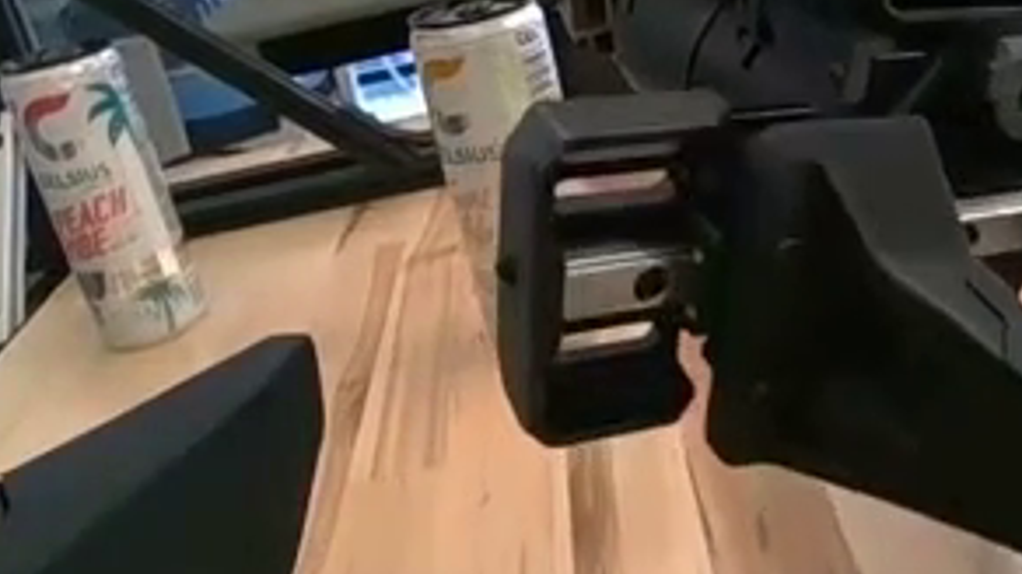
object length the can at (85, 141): 15.8 cm
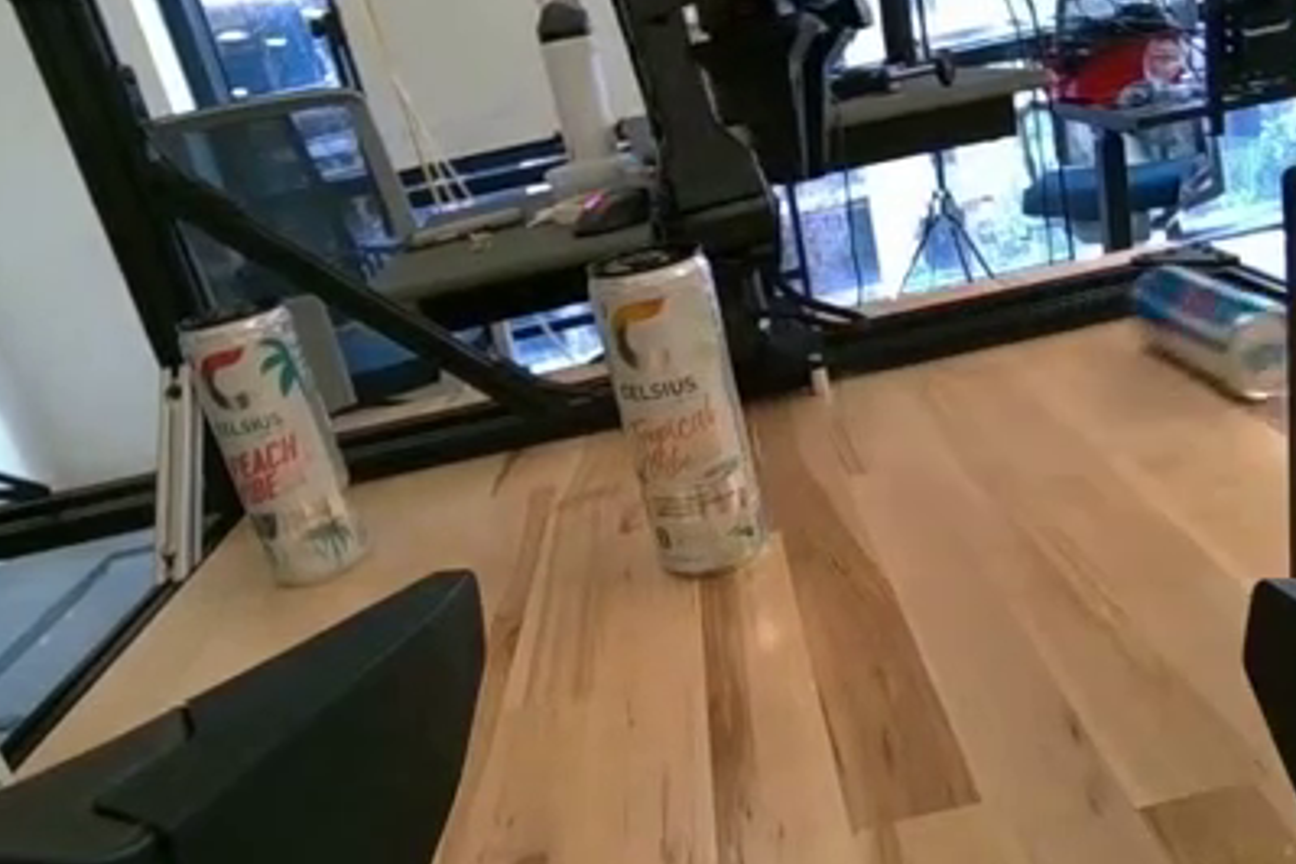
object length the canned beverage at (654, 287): 16.1 cm
